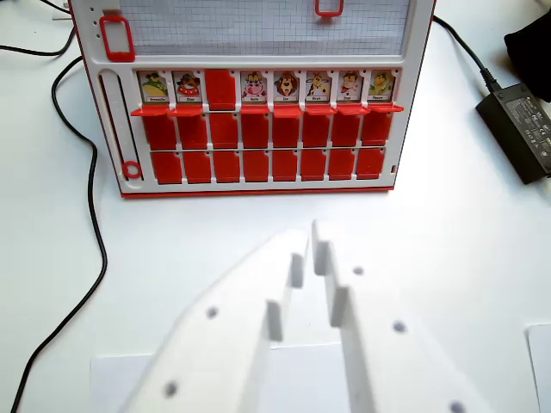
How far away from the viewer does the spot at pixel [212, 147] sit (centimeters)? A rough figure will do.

31 cm.

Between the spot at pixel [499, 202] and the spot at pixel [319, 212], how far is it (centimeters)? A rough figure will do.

22 cm.

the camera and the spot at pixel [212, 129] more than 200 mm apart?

Yes.

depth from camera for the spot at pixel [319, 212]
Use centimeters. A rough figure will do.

34 cm.

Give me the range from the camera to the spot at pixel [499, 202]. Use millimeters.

355 mm.

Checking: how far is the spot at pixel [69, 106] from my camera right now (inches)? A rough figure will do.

15 in.

